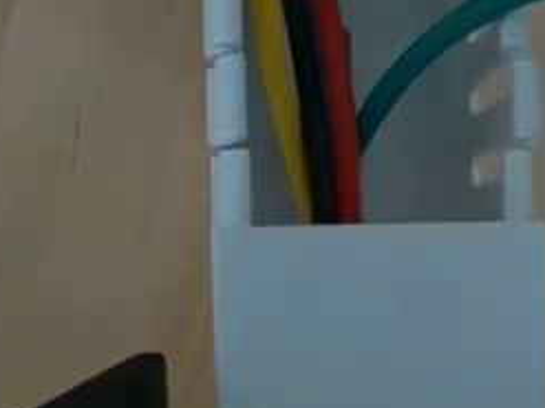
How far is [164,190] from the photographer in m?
0.144

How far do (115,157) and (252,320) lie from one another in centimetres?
6.6

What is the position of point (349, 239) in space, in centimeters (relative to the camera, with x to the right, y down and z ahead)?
(1.0, 0.5, 9.0)

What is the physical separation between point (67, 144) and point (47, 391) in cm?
4.8

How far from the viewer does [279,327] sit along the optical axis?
0.293 feet

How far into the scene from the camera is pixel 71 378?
14.0 centimetres

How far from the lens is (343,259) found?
0.295 feet

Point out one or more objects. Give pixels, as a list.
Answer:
- cables (298, 56)

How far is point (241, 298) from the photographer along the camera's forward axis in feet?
0.295

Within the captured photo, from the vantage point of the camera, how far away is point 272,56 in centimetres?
9.9

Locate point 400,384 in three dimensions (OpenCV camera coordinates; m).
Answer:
(0.016, 0.023, 0.089)

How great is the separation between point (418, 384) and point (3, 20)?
108mm

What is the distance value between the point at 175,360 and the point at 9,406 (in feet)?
0.108

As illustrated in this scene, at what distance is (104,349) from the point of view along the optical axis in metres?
0.141

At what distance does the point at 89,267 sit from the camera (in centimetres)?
14.2
